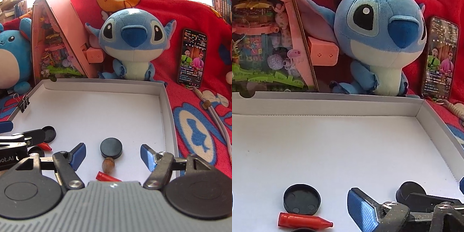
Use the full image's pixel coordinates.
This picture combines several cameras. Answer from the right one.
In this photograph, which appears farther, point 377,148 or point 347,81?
point 347,81

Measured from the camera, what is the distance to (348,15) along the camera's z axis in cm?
29.5

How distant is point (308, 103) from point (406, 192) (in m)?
0.164

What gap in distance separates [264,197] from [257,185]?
15 millimetres

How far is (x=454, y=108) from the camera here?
1.430ft

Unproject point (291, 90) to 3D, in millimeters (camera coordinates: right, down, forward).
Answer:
(-73, -34, 309)

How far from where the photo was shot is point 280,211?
0.182 meters

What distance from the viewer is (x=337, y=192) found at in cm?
22.9

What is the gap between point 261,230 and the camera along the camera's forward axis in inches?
6.77

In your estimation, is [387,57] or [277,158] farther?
[387,57]

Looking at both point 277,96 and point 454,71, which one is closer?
point 277,96

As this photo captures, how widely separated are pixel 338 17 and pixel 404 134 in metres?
0.181

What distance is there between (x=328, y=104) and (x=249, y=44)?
128mm

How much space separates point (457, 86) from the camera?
19.30 inches

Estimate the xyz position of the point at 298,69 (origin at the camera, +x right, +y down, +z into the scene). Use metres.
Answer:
(-0.060, -0.059, 0.291)

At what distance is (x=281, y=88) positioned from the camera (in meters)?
0.303

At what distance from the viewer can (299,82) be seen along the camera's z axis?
307 millimetres
